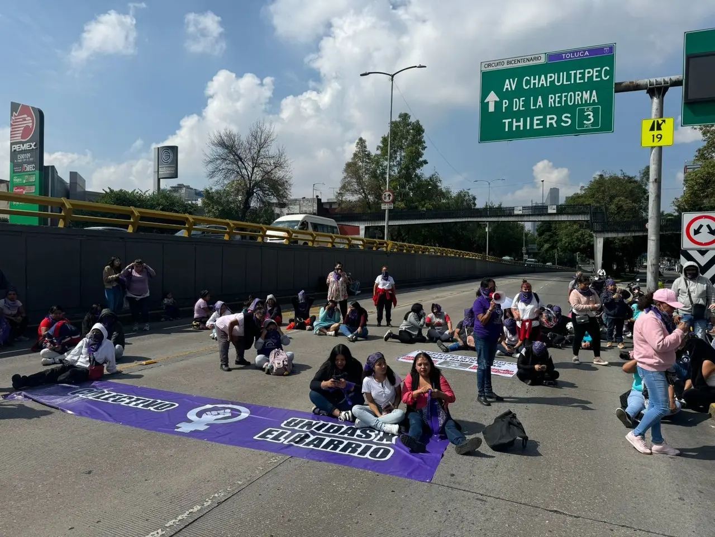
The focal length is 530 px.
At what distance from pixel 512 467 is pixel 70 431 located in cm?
455

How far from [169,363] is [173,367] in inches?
13.2

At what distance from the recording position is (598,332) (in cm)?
1016

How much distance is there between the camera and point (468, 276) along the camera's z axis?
47281 mm

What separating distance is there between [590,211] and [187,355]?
53.3 metres

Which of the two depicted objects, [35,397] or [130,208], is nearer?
[35,397]

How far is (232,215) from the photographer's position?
41.5 meters

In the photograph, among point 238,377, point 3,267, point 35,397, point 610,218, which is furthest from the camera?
point 610,218

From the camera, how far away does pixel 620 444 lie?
5.73m

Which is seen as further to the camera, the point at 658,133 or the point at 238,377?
the point at 658,133

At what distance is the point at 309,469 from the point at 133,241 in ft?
34.8

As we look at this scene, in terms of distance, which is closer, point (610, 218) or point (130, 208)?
point (130, 208)

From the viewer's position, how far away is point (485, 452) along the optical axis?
17.7 feet

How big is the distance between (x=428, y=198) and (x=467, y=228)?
15.1m

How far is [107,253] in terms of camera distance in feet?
42.1

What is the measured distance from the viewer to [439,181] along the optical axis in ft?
224

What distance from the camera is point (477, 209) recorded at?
59.8m

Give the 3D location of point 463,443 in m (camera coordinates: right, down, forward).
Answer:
(1.06, 1.76, 5.30)

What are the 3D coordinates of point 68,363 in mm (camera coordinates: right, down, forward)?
(-4251, 1403, 7770)

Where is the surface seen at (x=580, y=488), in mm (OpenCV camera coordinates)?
(1918, 1889, 4543)

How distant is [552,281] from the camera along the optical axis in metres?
44.3

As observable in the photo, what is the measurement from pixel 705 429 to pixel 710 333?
172 inches

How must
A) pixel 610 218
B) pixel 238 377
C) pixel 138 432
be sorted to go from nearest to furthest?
pixel 138 432 < pixel 238 377 < pixel 610 218
